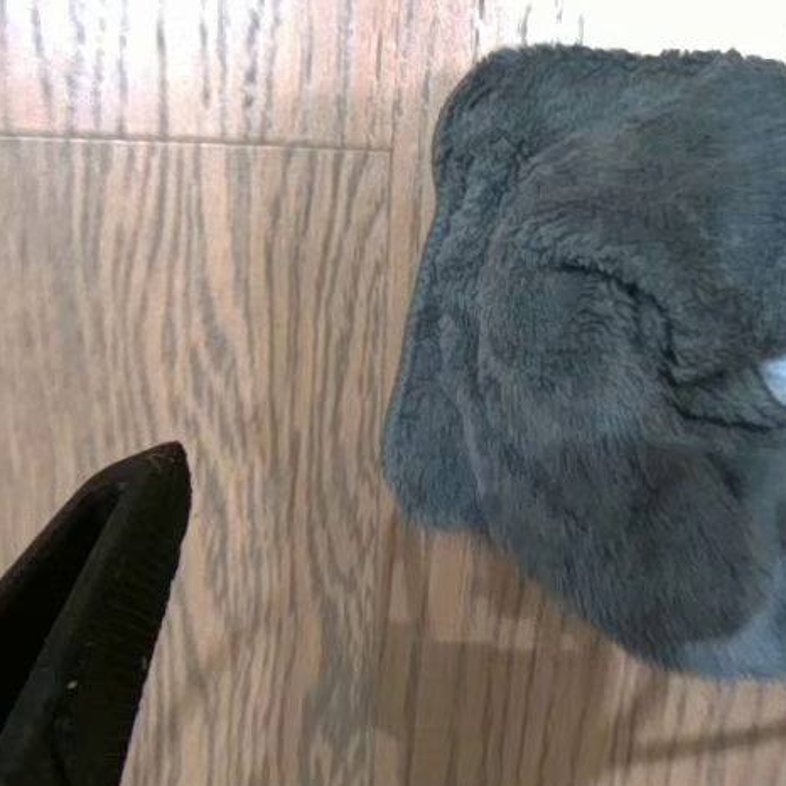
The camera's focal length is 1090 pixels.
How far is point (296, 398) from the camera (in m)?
0.296
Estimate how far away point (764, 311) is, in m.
0.225
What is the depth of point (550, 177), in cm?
23.2
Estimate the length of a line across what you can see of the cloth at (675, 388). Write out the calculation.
Actual size ≈ 14.5 cm
Endpoints: (650, 664), (707, 51)
Size in the image = sqrt((707 - 650)^2 + (664 - 51)^2) = 616 px
